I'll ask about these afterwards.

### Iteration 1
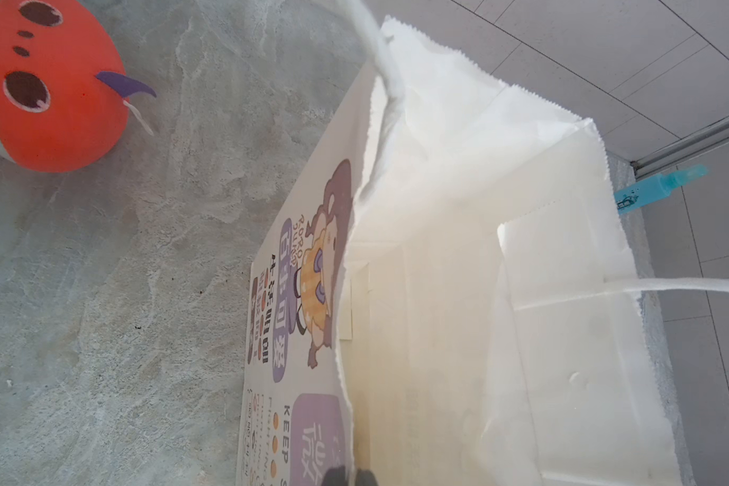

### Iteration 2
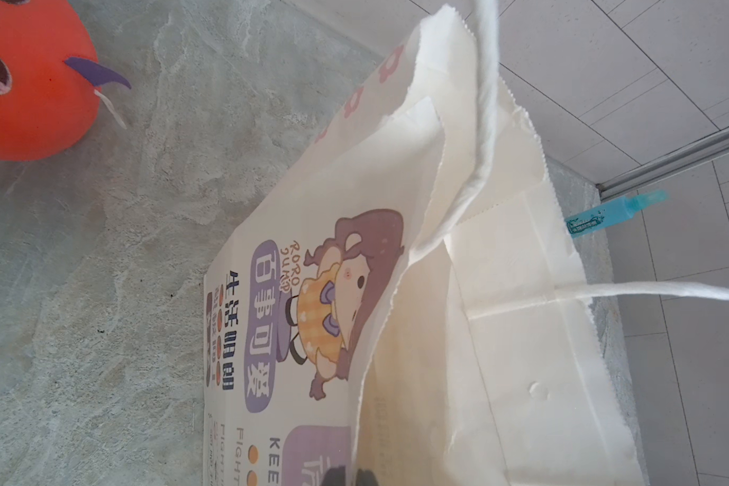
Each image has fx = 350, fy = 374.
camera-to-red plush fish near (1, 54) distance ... 21.7 centimetres
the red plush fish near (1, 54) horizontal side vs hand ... left
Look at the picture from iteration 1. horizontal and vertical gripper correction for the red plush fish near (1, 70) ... 21.6 centimetres to the left; 9.9 centimetres up
